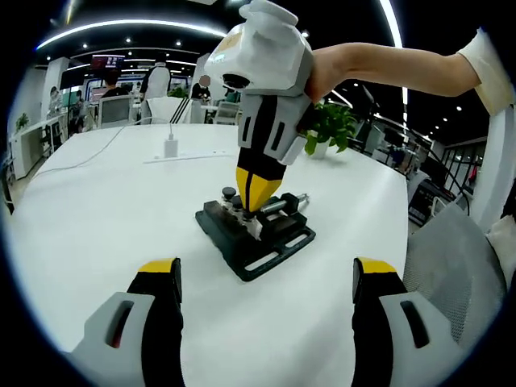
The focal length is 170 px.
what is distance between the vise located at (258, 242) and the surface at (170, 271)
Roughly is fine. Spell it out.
thirteen centimetres
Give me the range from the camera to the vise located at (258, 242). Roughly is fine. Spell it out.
twenty centimetres
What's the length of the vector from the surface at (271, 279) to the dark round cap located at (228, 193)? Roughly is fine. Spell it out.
twelve centimetres
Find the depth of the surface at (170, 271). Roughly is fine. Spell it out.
eight centimetres
